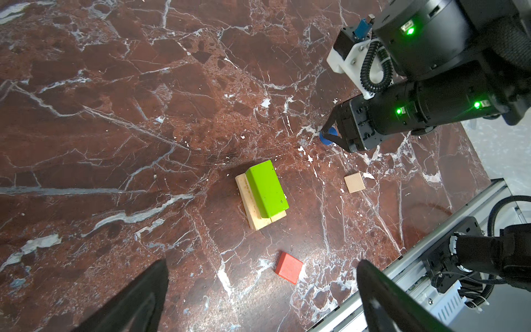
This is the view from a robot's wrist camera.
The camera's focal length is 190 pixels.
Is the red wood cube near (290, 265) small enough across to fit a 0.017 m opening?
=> Nope
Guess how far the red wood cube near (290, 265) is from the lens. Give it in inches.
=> 10.6 in
